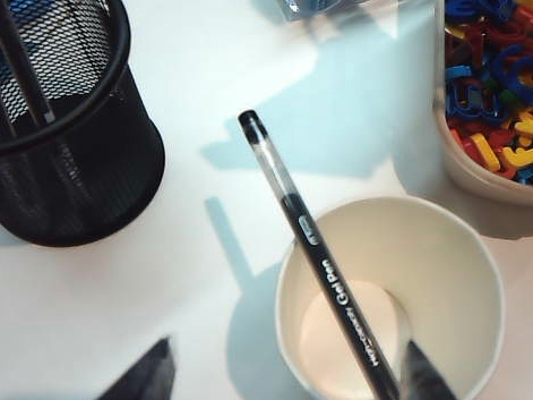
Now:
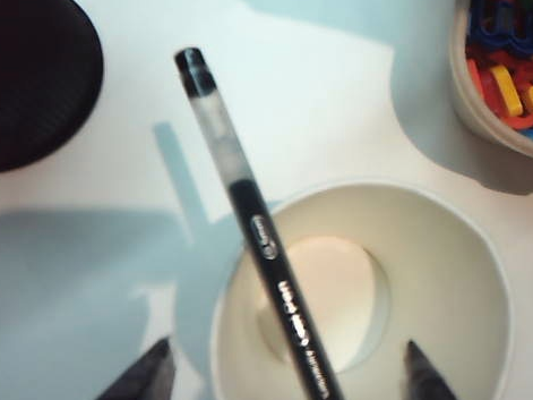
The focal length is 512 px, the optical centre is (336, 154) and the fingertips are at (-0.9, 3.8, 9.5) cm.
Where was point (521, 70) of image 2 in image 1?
[494, 135]
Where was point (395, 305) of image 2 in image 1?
[416, 336]
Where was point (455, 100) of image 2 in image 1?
[446, 162]
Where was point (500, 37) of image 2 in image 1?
[473, 111]
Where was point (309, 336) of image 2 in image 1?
[347, 298]
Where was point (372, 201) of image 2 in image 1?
[386, 222]
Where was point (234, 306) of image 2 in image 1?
[287, 309]
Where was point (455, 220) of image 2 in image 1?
[451, 223]
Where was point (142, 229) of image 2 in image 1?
[196, 281]
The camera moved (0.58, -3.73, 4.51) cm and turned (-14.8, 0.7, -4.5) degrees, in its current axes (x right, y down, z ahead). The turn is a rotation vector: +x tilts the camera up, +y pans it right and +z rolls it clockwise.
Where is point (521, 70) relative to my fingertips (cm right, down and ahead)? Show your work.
In image 1: (494, 135)
Lens distortion: small
With the camera's turn undone = (494, 135) rotated by (14.8, -0.7, 4.5) degrees = (500, 12)
Parallax in y = 12 - 70 = -58 px
Pixels from centre = 12 - 154 = -142 px
Depth = (focal length × move down - pixels from centre × move ahead) / parallax = (512 × (-3.73) - (-142) × 4.51) / (-58) = (-1909.76 - (-640.42)) / (-58) = -1269.34 / (-58) = 21.9 cm
Right of the camera = (x - centre x) × depth / focal length = (521 - 336) × 21.9 / 512 = 7.9 cm
Down from the camera = (y - centre y) × depth / focal length = (70 - 154) × 21.9 / 512 = -3.6 cm
From the fingertips = (right, down, depth) - fingertips = (7.9, -3.6, 21.9) - (-0.9, 3.8, 9.5) = (8.8, -7.4, 12.4) cm
Between the fingers? no
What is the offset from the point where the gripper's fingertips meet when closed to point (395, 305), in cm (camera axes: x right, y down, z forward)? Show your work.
In image 1: (416, 336)
Lens distortion: small
With the camera's turn undone = (416, 336) rotated by (14.8, -0.7, 4.5) degrees = (397, 202)
Parallax in y = 202 - 305 = -103 px
Pixels from centre = 202 - 154 = 48 px
Depth = (focal length × move down - pixels from centre × move ahead) / parallax = (512 × (-3.73) - 48 × 4.51) / (-103) = (-1909.76 - 216.48) / (-103) = -2126.24 / (-103) = 20.6 cm
Right of the camera = (x - centre x) × depth / focal length = (395 - 336) × 20.6 / 512 = 2.4 cm
Down from the camera = (y - centre y) × depth / focal length = (305 - 154) × 20.6 / 512 = 6.1 cm
From the fingertips = (right, down, depth) - fingertips = (2.4, 6.1, 20.6) - (-0.9, 3.8, 9.5) = (3.3, 2.3, 11.1) cm
Between the fingers? no
